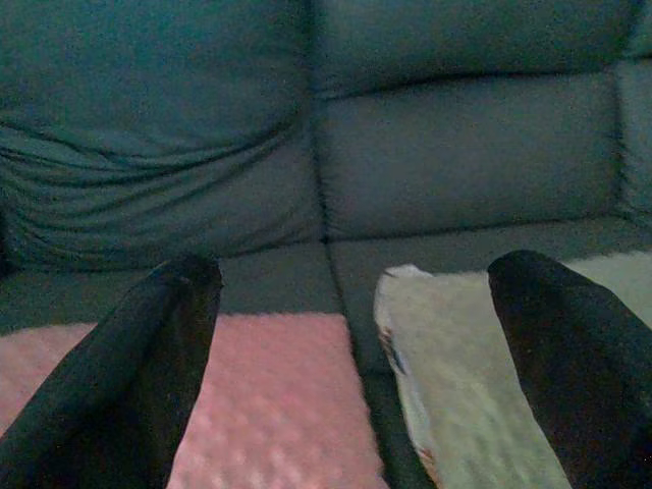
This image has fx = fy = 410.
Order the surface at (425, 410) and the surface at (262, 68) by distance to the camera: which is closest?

The surface at (425, 410)

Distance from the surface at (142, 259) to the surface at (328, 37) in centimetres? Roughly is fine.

Roughly 42 cm

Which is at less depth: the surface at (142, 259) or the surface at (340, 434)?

The surface at (340, 434)

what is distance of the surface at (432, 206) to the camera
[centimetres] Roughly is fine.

Roughly 63 cm

